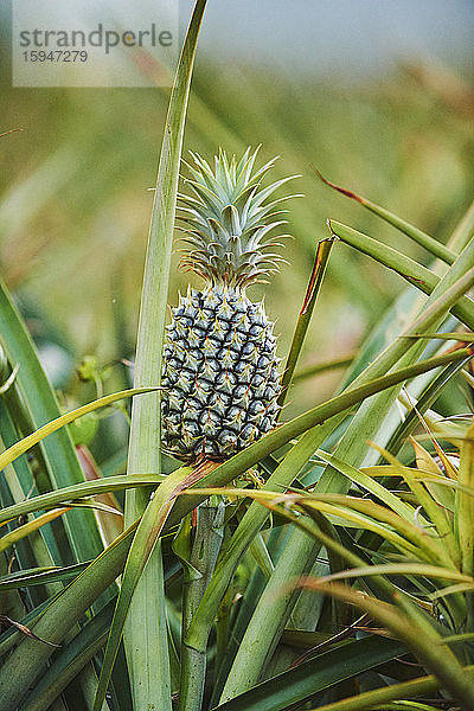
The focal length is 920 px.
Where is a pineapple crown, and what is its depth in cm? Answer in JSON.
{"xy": [230, 221], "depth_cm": 88.0}
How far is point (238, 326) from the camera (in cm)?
85.5
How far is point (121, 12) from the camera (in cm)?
131.5
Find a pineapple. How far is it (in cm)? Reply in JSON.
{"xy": [223, 314], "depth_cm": 85.8}
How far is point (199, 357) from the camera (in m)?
0.855
